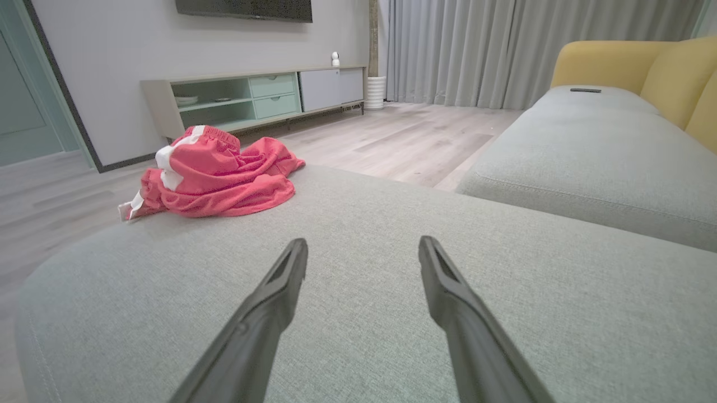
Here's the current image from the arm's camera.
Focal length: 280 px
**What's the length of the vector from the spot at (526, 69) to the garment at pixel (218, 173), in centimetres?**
377.9

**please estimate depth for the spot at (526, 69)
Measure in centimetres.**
304.8

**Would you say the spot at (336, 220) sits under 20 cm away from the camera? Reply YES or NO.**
NO

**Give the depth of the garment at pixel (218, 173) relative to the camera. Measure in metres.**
0.386

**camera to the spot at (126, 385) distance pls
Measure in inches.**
7.6

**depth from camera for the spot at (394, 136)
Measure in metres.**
2.271

